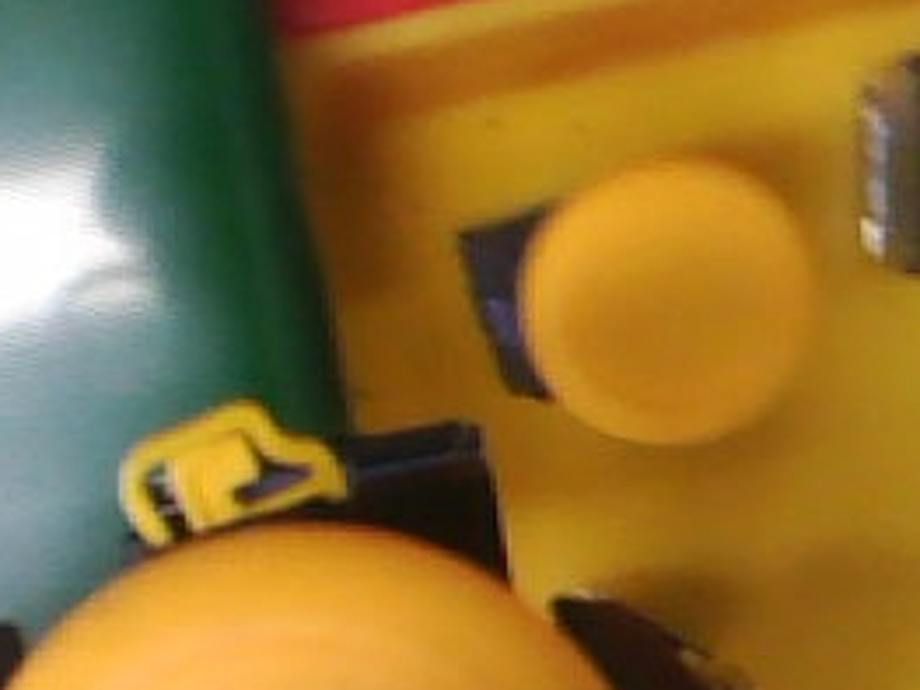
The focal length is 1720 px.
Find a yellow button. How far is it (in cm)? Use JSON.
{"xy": [666, 281], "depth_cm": 22.3}
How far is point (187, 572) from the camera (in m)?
0.09
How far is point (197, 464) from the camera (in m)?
0.13
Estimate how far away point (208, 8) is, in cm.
23.1
